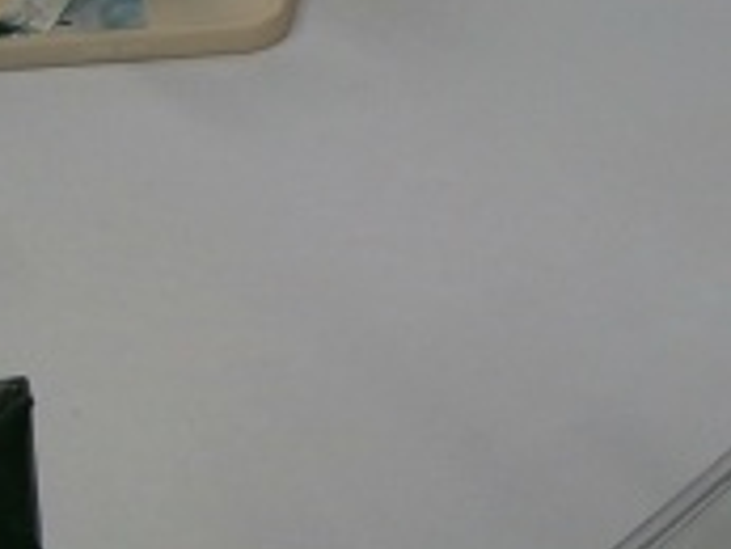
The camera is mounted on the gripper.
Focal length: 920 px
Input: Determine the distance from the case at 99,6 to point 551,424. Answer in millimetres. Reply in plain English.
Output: Looks like 258 mm.
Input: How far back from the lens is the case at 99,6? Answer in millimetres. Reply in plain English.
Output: Roughly 369 mm.
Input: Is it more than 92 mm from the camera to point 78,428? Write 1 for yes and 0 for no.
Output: 1
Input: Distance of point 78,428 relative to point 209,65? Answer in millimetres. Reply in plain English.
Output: It's about 164 mm.
